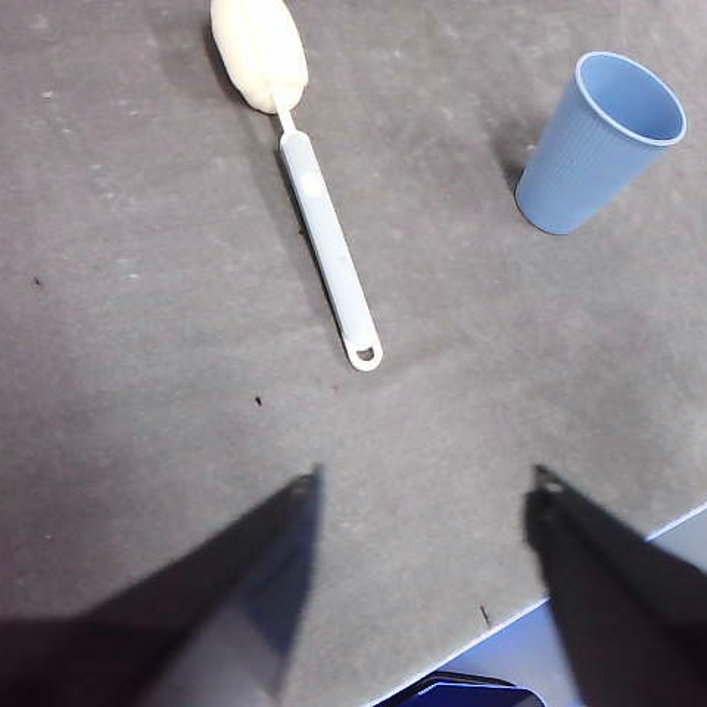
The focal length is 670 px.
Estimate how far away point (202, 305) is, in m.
0.360
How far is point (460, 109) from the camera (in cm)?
53.1
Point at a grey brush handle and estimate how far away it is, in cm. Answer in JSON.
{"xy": [358, 330], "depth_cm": 37.7}
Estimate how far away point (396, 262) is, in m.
0.427
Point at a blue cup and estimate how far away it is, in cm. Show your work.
Position in the image: (619, 131)
Edges: (547, 125), (641, 172)
Size in pixels = √((641 - 547)² + (172 - 125)²) = 105 px
Physical size ≈ 7.0 cm
Distance from the camera = focal length × physical size / size in pixels = 670 × 7.0 / 105 = 44.7 cm
